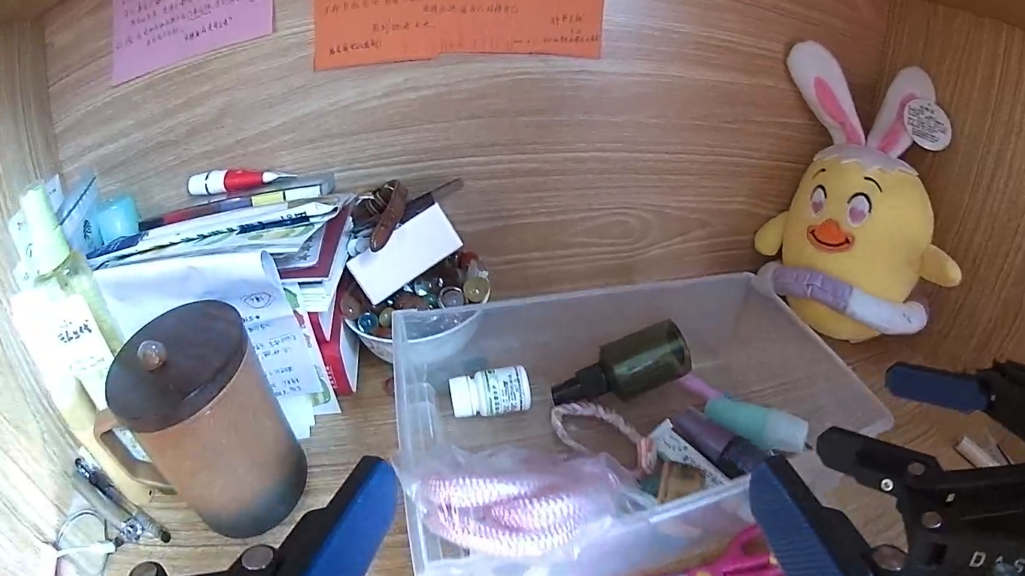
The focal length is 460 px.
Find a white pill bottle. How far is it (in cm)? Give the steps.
Pixel: (492, 392)
Endpoints: (450, 400), (529, 387)
Span in pixels = √((529 - 450)² + (400 - 387)²) = 80 px
Physical span ≈ 5.0 cm
Distance = focal length · physical span / span in pixels = 460 · 5.0 / 80 = 28.8 cm
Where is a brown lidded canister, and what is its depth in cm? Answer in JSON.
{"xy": [199, 419], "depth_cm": 15.3}
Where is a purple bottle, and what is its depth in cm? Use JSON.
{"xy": [714, 442], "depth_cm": 26.7}
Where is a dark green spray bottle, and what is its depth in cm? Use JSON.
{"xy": [639, 362], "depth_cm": 29.8}
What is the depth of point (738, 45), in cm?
32.3
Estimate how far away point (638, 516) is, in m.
0.17
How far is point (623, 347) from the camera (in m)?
0.30
